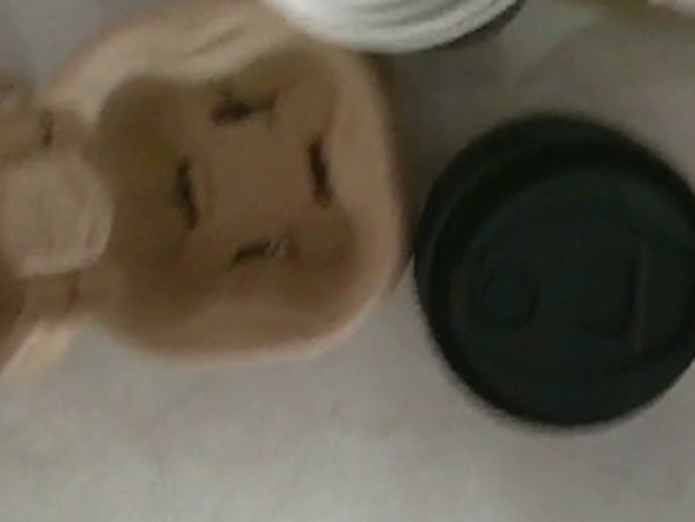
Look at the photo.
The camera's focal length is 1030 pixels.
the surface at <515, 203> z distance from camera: 27.8 centimetres.
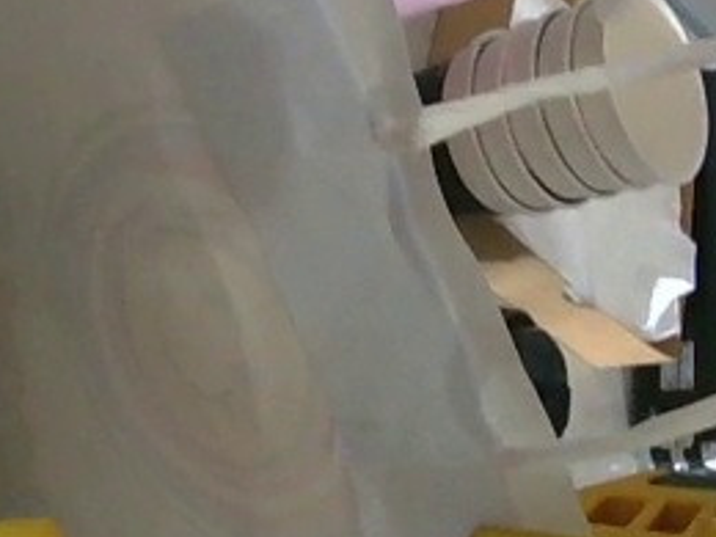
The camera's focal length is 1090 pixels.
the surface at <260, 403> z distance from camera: 23.4 centimetres.
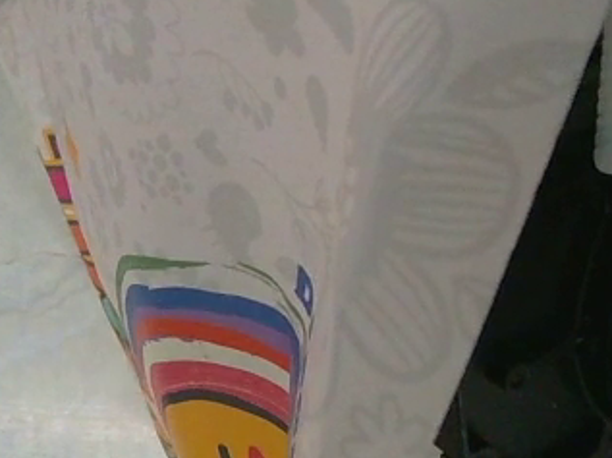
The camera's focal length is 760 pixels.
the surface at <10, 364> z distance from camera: 28.5 centimetres.
